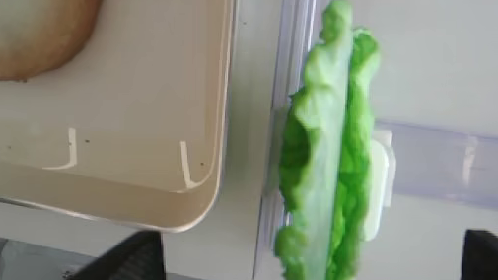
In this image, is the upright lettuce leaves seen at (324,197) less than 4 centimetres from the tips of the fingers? Yes.
